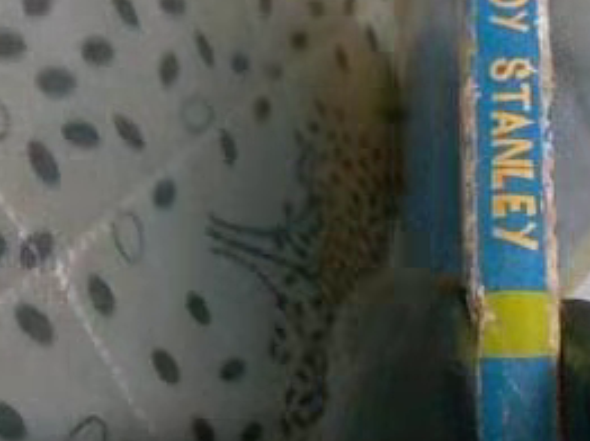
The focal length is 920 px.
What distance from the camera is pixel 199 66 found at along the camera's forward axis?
179mm

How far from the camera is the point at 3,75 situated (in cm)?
14.5

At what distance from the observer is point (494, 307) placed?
0.077m

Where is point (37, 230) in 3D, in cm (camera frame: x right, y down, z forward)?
(-3.8, 0.2, 14.5)

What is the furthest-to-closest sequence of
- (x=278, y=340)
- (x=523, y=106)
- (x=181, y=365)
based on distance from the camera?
(x=278, y=340), (x=181, y=365), (x=523, y=106)

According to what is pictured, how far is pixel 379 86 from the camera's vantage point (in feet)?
0.782

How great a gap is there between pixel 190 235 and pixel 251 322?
0.023 m

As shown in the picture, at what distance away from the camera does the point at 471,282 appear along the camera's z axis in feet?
0.261

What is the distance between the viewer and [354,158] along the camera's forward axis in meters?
0.224

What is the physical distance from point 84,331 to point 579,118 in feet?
0.472

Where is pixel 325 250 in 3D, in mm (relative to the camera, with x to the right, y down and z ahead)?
(7, 7, 209)

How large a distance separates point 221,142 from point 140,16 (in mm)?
28

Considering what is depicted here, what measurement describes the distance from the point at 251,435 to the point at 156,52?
7.4 cm

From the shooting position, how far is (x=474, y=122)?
8.7 centimetres

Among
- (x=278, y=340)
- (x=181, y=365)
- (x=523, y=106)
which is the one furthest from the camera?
(x=278, y=340)

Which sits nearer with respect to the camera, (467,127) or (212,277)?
(467,127)

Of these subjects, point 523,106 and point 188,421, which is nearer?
point 523,106

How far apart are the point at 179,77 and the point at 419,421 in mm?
120

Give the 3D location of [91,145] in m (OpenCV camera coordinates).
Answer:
(-0.032, -0.012, 0.156)

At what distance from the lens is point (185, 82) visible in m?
0.176

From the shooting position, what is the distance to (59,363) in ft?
0.474

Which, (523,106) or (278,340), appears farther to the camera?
(278,340)

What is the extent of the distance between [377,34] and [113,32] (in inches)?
3.66
